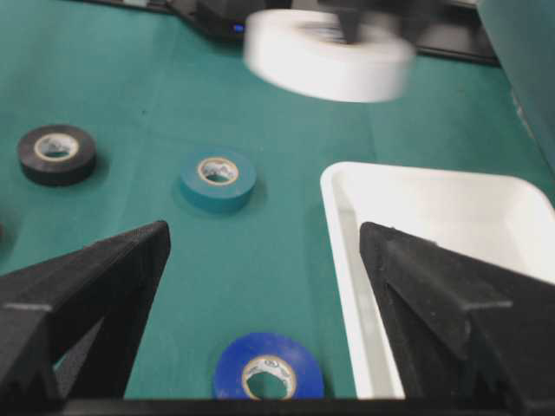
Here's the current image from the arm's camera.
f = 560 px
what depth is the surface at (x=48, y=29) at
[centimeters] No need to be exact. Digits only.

66

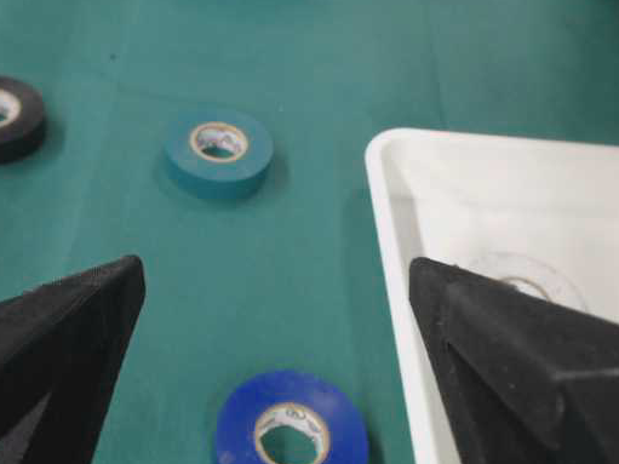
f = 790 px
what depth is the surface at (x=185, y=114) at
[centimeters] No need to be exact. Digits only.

50

